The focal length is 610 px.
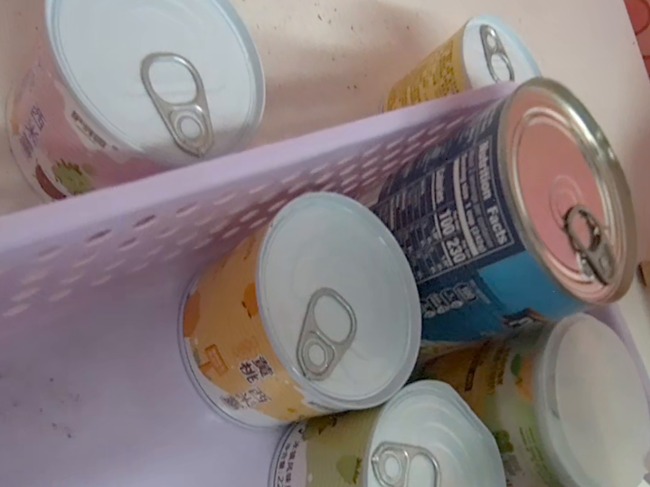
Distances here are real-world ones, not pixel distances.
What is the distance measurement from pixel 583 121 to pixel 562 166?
1.02 inches

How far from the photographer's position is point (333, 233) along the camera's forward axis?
0.734ft

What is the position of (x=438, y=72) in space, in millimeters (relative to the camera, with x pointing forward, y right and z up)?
(330, 58, 79)

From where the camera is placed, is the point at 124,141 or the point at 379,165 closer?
the point at 124,141

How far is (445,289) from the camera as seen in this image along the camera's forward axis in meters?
0.24

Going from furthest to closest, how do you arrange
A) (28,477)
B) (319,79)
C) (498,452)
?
(319,79)
(498,452)
(28,477)

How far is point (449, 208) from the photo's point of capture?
0.23 meters

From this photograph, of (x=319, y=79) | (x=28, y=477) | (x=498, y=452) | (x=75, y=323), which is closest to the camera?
(x=28, y=477)

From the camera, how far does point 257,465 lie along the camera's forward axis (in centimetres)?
24.0

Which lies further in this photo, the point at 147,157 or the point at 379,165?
the point at 379,165

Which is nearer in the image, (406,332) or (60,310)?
(60,310)

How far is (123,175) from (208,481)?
0.11 meters

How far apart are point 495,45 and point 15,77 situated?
0.775 feet

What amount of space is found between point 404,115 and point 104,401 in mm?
149

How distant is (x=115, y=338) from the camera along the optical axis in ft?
0.73

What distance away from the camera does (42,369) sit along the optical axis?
7.98 inches

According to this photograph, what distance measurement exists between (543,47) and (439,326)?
34.0 cm

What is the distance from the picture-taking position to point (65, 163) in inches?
8.05

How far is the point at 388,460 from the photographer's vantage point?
0.679 ft

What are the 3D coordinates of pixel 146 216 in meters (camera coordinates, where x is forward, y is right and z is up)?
(0.165, -0.048, 0.006)

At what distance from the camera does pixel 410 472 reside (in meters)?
0.21

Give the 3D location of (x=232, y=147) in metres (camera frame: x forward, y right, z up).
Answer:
(0.212, -0.032, 0.029)

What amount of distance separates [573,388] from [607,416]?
0.93 inches
